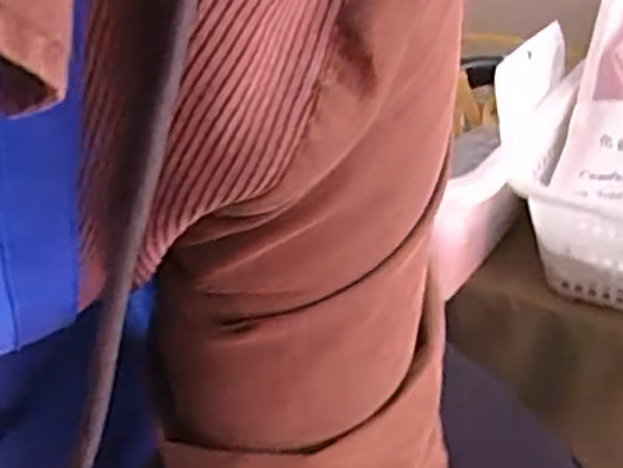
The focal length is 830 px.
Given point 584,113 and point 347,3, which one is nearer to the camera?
point 347,3

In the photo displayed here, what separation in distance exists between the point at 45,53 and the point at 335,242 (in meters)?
0.111

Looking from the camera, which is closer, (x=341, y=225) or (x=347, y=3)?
(x=347, y=3)

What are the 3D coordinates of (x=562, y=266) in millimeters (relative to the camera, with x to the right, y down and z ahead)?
(190, 24, 609)

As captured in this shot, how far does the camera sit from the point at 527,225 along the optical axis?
61.7cm

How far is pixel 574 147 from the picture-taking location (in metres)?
0.625

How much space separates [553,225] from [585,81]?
13.7 cm

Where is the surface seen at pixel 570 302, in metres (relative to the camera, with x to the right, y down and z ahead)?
(0.201, 0.053, 0.622)

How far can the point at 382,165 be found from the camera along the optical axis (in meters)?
0.225

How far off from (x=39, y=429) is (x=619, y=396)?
439 millimetres

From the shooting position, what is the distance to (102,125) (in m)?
0.196

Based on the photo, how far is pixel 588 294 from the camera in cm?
60.8

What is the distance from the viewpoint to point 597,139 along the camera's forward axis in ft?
2.015

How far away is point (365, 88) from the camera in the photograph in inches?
7.33

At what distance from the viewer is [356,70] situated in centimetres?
18.5

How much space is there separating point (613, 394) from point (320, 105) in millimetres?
510

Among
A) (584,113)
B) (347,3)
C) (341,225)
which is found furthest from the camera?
(584,113)

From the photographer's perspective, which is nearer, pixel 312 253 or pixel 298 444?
pixel 312 253

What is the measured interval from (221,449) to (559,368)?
42.8 centimetres

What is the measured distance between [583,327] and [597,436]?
8.7cm

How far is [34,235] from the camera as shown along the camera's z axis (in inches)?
8.79

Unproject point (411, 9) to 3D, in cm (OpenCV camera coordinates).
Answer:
(2.2, -5.0, 18.6)

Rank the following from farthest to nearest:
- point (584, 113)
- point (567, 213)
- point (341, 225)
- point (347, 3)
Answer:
1. point (584, 113)
2. point (567, 213)
3. point (341, 225)
4. point (347, 3)
